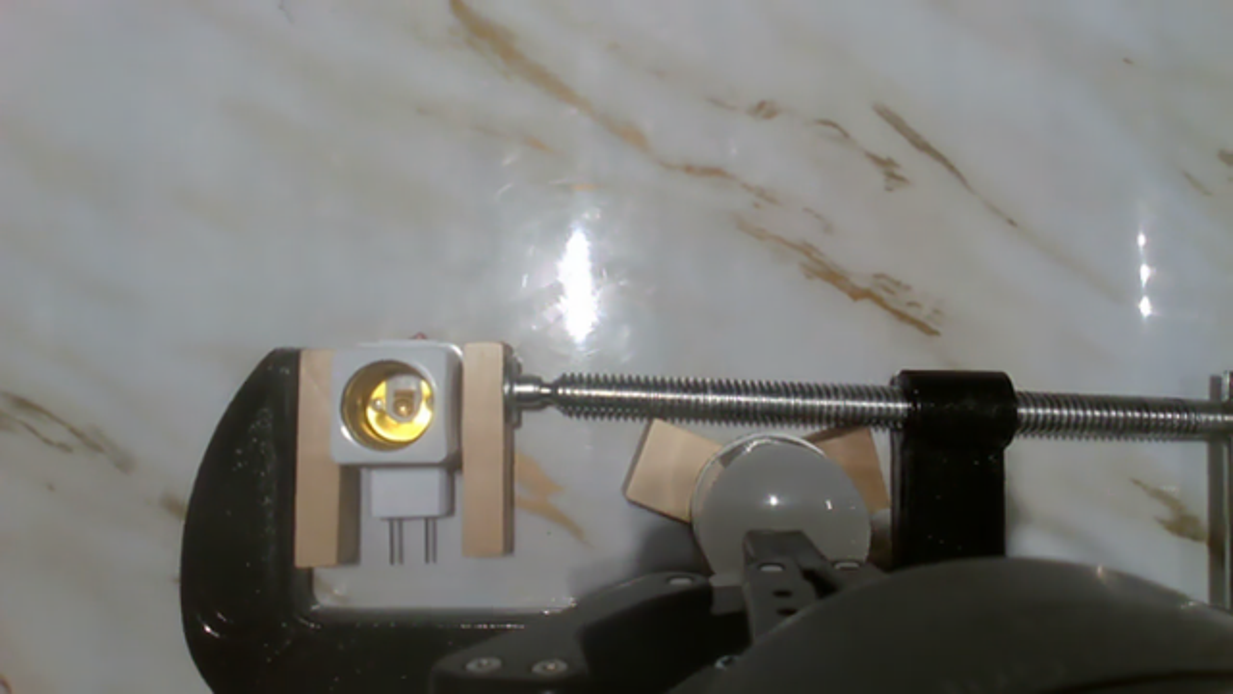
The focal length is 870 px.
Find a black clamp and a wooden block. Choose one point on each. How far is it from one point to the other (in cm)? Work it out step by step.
Black clamp: at (228, 506), depth: about 31.3 cm
Wooden block: at (663, 469), depth: about 30.5 cm
Gap in the image plane: about 15.6 cm
Depth gap = 31.3 - 30.5 = 0.8 cm
Straight-line distance = sqrt(gap in the image plane^2 + depth gap^2) = sqrt(15.6^2 + 0.8^2) = 15.6 cm
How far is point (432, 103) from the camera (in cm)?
33.8
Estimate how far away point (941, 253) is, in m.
0.341
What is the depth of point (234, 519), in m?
0.313
